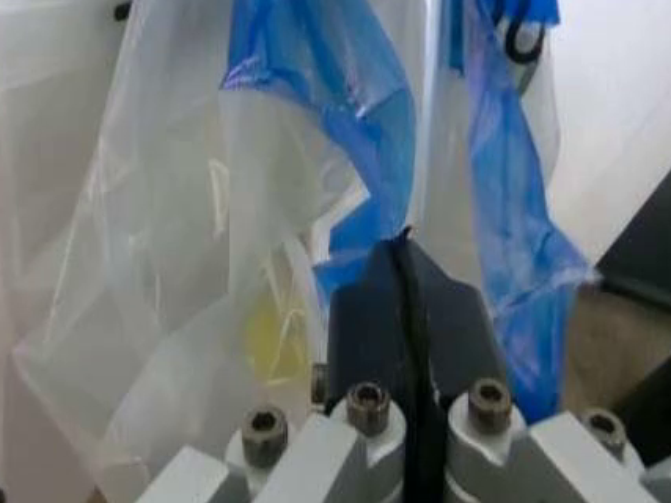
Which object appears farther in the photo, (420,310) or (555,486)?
(420,310)

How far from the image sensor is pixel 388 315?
0.11 meters

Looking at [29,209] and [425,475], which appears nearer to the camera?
[425,475]

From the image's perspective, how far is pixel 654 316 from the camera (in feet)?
3.35

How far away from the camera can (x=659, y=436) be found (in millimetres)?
723

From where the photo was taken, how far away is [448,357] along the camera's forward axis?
3.94 inches

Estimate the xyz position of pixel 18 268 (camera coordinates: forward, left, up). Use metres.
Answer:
(0.244, 0.149, -0.006)

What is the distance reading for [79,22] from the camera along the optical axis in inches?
7.52

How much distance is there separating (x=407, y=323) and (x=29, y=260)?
0.21m

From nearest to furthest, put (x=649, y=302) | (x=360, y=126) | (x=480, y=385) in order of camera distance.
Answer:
(x=480, y=385) → (x=360, y=126) → (x=649, y=302)

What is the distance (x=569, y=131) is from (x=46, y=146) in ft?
1.38

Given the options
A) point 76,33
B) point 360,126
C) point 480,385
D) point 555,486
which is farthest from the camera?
point 76,33

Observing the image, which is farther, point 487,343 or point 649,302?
point 649,302

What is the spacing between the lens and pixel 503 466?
0.08 m

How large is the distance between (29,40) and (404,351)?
0.16 m

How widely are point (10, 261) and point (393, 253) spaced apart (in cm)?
19.3

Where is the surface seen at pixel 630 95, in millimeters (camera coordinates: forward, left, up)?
(465, -275, 109)

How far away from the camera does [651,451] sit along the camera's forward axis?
72.7 centimetres

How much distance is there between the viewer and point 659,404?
733 mm

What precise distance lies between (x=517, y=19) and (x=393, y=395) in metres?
0.23

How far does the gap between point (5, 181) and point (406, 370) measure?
18.5 centimetres

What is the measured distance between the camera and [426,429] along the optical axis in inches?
3.71

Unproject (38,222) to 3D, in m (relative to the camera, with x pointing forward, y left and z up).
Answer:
(0.237, 0.135, 0.010)
